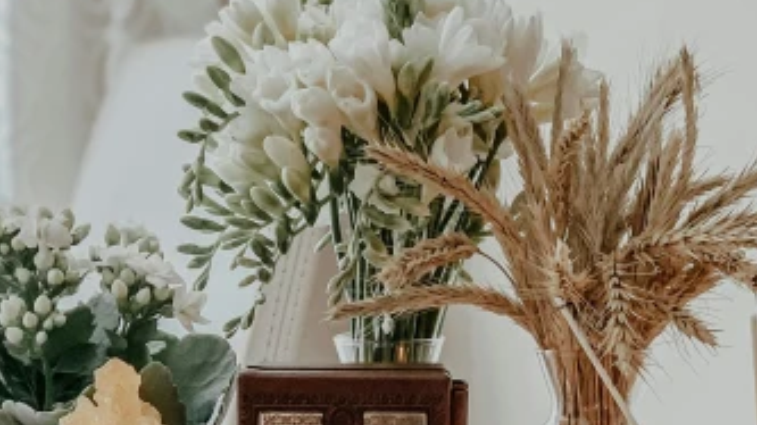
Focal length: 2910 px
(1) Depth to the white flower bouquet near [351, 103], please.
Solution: approx. 132.8cm
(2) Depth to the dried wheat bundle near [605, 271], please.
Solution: approx. 124.8cm
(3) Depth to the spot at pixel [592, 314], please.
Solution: approx. 127.9cm
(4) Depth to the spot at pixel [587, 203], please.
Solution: approx. 128.1cm
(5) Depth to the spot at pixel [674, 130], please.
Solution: approx. 127.4cm
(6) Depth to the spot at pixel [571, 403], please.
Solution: approx. 131.6cm
